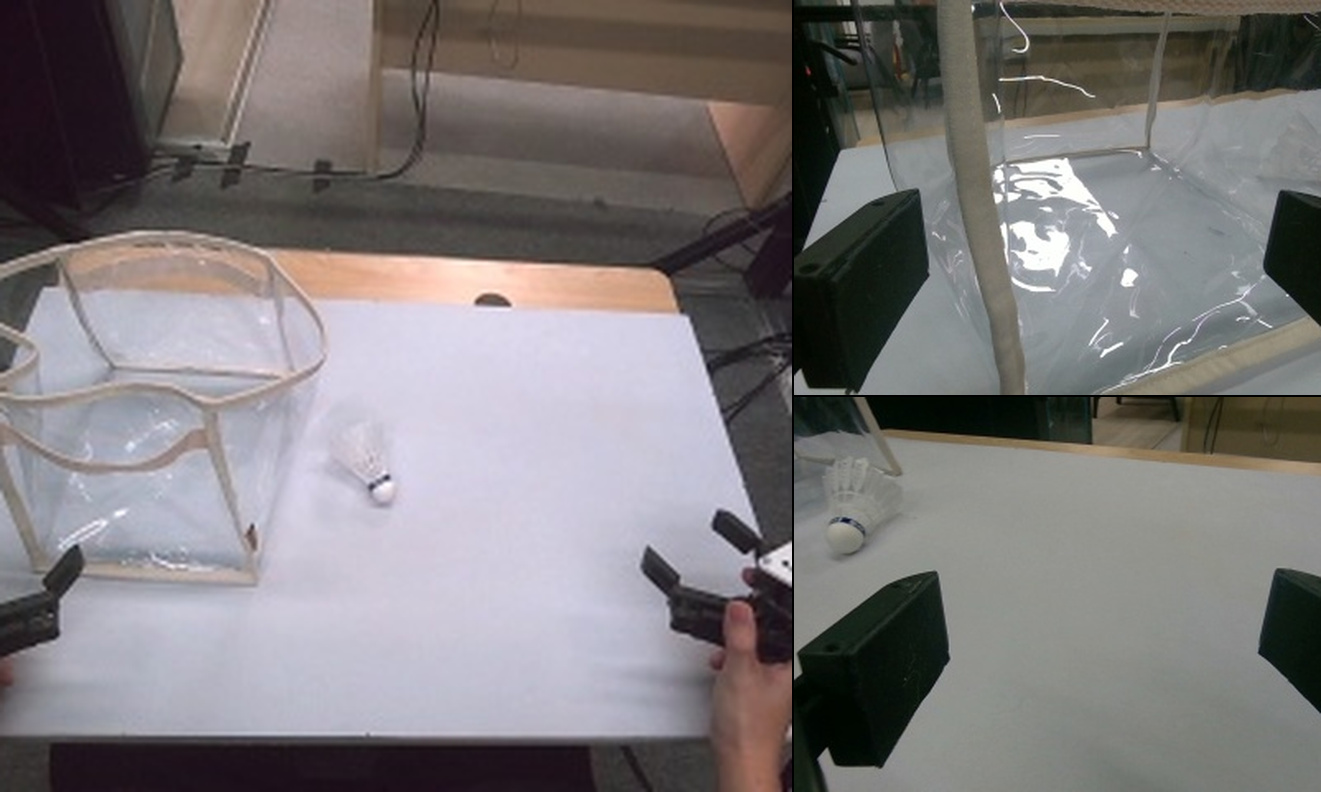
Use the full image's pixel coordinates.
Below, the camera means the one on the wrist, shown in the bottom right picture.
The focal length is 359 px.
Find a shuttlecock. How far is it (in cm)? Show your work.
Position in the image: (857, 499)
Endpoints: (825, 475), (875, 527)
Size in the image = sqrt((875 - 825)^2 + (527 - 475)^2) = 72 px
Physical size ≈ 6.2 cm
Depth = focal length * physical size / size in the image = 359 * 6.2 / 72 = 30.9 cm
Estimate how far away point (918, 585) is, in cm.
8.3
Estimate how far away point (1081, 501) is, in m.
0.339
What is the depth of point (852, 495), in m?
0.300
